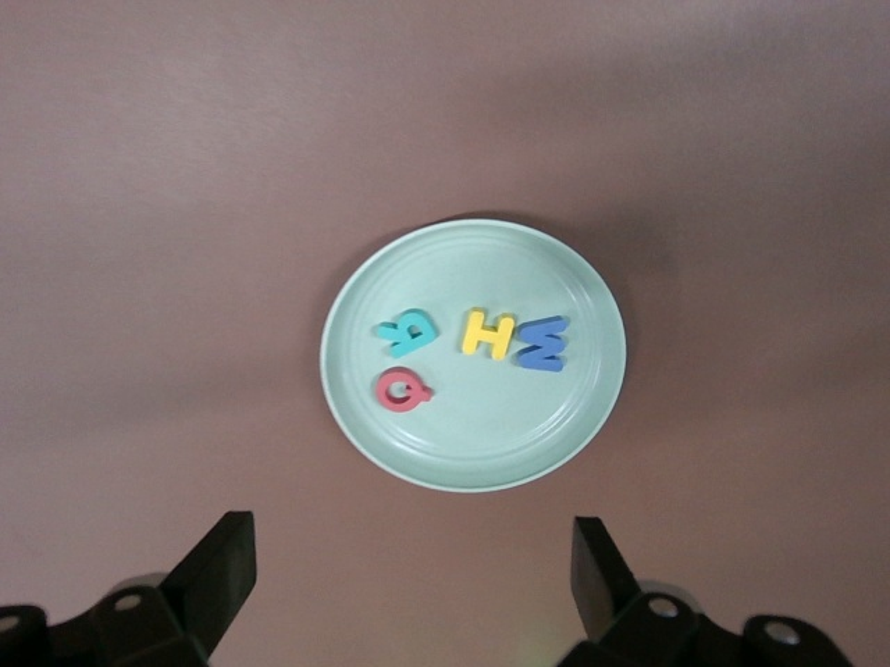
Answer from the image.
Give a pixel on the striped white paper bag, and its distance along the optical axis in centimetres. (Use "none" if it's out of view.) none
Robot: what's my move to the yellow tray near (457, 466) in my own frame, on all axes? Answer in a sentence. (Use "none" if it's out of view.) none
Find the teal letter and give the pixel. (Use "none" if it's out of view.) (406, 331)
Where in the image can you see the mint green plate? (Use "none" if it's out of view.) (474, 441)
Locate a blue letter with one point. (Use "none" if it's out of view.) (543, 343)
